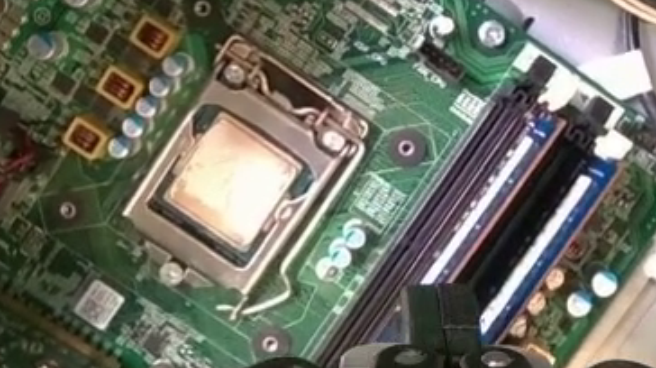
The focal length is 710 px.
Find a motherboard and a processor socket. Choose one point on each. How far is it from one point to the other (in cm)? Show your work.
Motherboard: pixel (186, 118), depth ~ 21.3 cm
Processor socket: pixel (265, 150), depth ~ 21.3 cm
Offset in the image plane ~ 2.6 cm
Depth offset = 21.3 - 21.3 = 0.0 cm
Straight-line distance = sqrt(offset in the image plane**2 + depth offset**2) = sqrt(2.6**2 + 0.0**2) = 2.6 cm
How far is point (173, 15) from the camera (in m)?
0.214
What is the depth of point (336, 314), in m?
0.223
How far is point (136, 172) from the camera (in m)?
0.216
